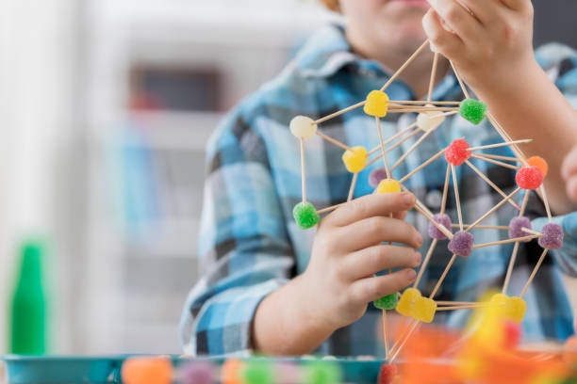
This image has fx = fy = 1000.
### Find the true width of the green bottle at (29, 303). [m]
0.040 m

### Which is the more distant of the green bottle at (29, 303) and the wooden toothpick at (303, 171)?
the green bottle

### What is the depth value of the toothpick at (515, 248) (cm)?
60.4 cm

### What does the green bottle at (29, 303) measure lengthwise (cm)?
13.6 cm

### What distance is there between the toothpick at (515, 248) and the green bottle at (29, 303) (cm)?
74.8 cm

